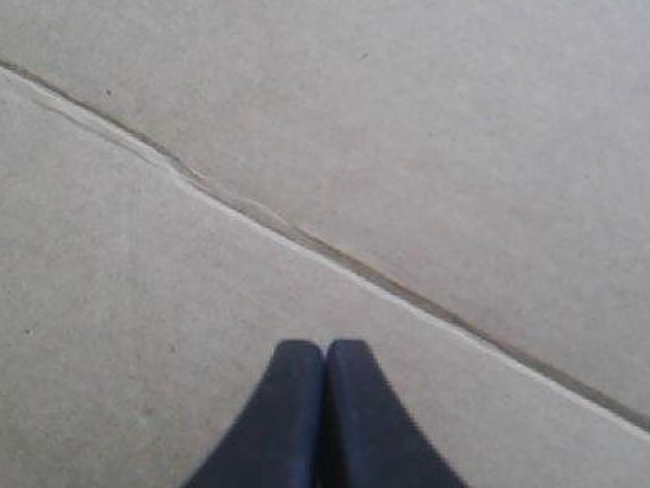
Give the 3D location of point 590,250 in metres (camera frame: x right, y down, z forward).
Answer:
(0.055, 0.001, 0.172)

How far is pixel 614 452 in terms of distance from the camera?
0.168 metres

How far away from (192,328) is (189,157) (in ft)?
0.126

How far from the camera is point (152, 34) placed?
0.189 metres

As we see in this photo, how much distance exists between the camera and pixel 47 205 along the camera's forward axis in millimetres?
187

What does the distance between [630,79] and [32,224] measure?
0.445 ft

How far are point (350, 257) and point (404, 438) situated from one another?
8.8cm

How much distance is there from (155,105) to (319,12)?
0.043 metres

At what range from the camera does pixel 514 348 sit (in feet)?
0.565

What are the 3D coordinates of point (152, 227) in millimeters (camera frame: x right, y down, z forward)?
(-39, -4, 184)

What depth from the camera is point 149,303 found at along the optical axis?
0.182 metres

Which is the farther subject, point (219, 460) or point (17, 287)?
point (17, 287)

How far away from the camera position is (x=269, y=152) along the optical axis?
0.183m

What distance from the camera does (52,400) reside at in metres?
0.182

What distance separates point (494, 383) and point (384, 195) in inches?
1.77

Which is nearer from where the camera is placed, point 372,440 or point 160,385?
point 372,440

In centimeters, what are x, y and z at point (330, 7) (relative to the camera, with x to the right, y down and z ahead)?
(0.1, -5.4, 18.4)

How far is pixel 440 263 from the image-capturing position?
0.175 m

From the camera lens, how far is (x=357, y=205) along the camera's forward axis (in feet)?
0.587

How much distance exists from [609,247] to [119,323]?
106 mm
